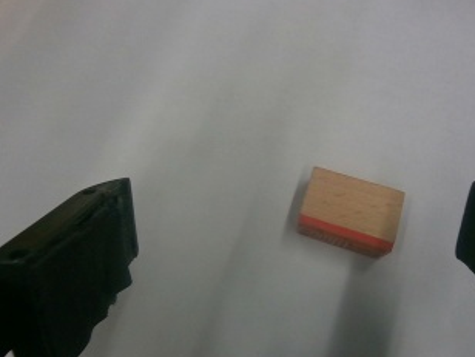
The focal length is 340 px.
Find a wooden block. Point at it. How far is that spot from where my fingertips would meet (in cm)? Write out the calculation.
Where the fingertips would meet: pixel (295, 200), depth ≈ 11.2 cm
Wooden block: pixel (350, 215), depth ≈ 12.0 cm
Ahead = object depth − fingertip depth = 12.0 − 11.2 = 0.8 cm
Right of the fingertips ≈ 2.1 cm
Down from the fingertips ≈ 0.6 cm
Straight-line distance = √(ahead² + right² + down²) = √(0.8² + 2.1² + 0.6²) = 2.3 cm
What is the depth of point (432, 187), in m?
0.137
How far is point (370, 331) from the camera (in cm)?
12.1
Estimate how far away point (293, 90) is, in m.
0.158
